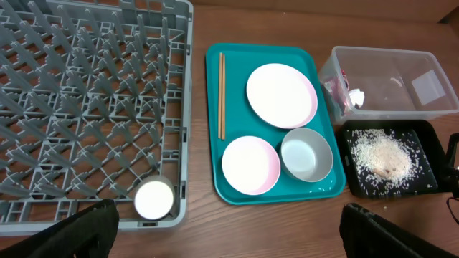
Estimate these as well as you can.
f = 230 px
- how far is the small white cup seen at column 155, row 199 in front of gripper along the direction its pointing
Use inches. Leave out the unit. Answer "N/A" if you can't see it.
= 7.7
